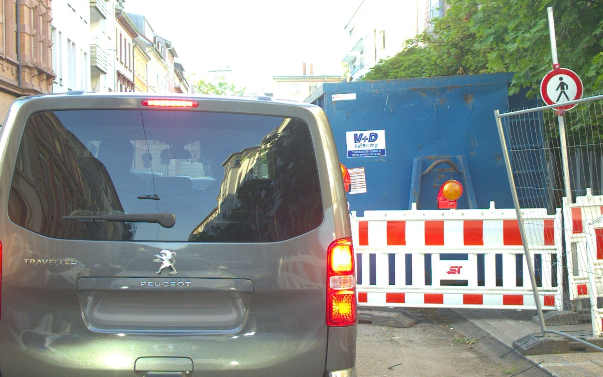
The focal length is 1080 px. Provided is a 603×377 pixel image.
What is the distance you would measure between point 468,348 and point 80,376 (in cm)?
571

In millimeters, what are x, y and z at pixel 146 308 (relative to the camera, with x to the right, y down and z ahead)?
(-687, 529, 4774)

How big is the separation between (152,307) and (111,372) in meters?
0.33

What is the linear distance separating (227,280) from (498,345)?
549cm

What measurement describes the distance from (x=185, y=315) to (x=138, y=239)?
1.31ft

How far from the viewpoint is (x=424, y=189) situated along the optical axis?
39.9 feet

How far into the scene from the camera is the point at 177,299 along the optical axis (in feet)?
15.8

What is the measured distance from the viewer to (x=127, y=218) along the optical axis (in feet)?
15.5

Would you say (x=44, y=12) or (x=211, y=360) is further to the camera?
(x=44, y=12)

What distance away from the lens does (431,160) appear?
40.5ft

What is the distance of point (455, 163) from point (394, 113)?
116 cm

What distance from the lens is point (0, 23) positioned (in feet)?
102

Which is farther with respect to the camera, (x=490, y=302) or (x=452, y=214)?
(x=452, y=214)

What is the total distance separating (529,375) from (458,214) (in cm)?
436

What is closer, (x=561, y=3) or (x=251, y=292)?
(x=251, y=292)

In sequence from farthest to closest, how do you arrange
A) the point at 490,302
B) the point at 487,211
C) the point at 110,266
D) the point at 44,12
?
the point at 44,12, the point at 487,211, the point at 490,302, the point at 110,266

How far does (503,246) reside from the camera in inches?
418

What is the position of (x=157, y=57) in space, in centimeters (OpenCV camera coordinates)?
(-1057, -951, 7892)

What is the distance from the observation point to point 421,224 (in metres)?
10.9

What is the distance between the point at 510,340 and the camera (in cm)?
1012

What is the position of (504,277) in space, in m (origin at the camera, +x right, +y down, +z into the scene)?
(2.34, 1.02, 12.47)

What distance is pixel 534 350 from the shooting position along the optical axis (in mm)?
8787

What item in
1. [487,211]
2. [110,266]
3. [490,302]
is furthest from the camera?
[487,211]
